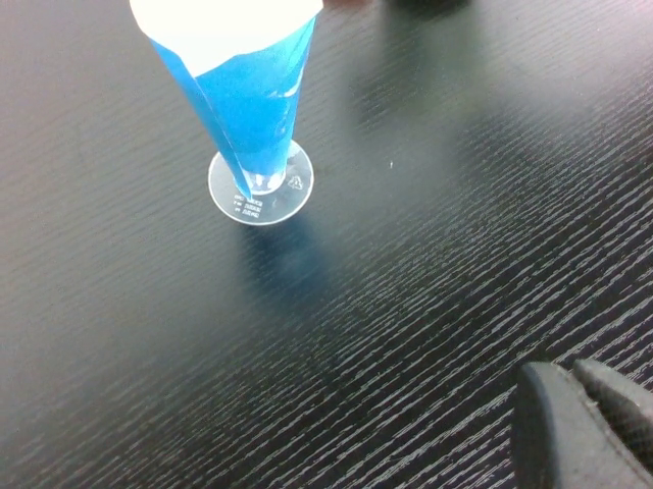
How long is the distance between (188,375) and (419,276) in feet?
0.38

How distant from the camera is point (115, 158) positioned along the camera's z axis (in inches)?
12.53

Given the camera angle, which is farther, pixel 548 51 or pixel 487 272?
pixel 548 51

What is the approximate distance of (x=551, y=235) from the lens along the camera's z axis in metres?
0.30

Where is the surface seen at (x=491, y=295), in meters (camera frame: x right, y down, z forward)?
(0.076, 0.021, 0.290)

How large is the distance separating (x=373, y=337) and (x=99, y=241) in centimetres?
13.9

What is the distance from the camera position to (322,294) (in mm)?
289

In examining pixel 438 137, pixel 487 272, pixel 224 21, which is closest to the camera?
pixel 224 21

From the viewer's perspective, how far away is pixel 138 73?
0.34 m

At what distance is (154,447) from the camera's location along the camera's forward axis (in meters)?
0.26

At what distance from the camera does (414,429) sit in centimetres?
26.5

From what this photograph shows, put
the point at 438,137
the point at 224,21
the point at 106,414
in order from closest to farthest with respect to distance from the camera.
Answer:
the point at 224,21 → the point at 106,414 → the point at 438,137

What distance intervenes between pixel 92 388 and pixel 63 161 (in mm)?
120

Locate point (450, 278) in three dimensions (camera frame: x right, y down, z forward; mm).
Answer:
(57, 13, 293)

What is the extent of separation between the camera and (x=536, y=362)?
0.28m

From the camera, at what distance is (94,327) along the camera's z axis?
0.28 metres

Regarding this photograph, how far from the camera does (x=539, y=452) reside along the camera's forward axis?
0.323 feet

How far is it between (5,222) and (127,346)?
0.297ft

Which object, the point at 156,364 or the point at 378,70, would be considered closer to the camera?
the point at 156,364

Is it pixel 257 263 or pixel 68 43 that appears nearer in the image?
pixel 257 263

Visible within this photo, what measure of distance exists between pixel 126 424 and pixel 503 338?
0.554ft

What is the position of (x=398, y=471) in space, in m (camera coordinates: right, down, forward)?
(0.029, 0.091, 0.258)

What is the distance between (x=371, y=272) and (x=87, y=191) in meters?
0.15
